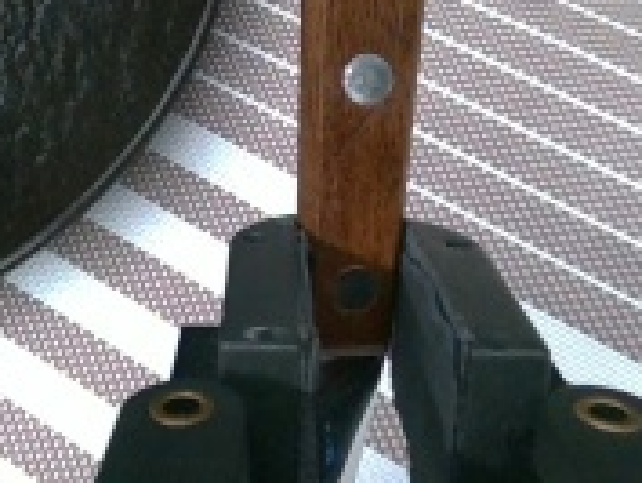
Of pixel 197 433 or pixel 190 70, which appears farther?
pixel 190 70

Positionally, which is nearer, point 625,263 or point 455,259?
point 455,259

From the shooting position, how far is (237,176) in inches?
7.64

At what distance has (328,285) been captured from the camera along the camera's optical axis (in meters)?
0.09

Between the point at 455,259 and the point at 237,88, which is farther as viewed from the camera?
the point at 237,88

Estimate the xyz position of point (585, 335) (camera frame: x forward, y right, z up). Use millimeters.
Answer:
(181, 59, -21)

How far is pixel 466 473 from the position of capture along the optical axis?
7.6cm

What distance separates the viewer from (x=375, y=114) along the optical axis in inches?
3.32

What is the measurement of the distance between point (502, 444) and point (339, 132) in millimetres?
35

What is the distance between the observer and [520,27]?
0.668ft

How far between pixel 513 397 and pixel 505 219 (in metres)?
0.12

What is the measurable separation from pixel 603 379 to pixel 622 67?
78mm

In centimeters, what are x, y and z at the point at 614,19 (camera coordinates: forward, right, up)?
(20.4, 7.5, 5.7)

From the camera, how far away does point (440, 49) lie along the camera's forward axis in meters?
0.20

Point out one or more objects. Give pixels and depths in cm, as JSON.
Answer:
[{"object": "fork", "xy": [371, 23], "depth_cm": 7.9}]

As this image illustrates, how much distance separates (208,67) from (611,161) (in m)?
0.10

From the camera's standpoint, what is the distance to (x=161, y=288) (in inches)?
7.34

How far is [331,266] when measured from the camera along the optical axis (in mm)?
92
